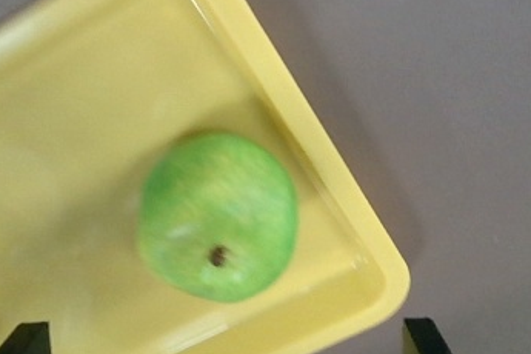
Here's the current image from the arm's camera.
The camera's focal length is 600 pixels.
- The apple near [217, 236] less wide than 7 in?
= yes
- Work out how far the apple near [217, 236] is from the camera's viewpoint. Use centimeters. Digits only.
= 27.0
